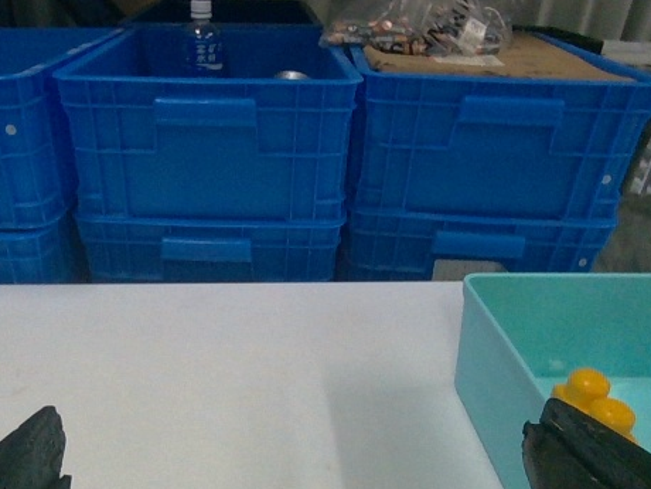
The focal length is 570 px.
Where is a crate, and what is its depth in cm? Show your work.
Pixel: (246, 143)
Opposite edges: (70, 122), (348, 125)
Apparent span = √((348 - 70)² + (125 - 122)²) = 278 px
Real span ≈ 28.6 cm
Depth = focal length × real span / apparent span = 570 × 28.6 / 278 = 58.6 cm
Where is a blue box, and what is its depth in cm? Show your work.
Pixel: (454, 143)
Opposite edges: (362, 124), (641, 129)
Apparent span = √((641 - 362)² + (129 - 124)²) = 279 px
Real span ≈ 29.9 cm
Depth = focal length × real span / apparent span = 570 × 29.9 / 279 = 61.1 cm
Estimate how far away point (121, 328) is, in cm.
55.1
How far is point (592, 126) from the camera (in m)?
0.61
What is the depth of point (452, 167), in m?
0.64
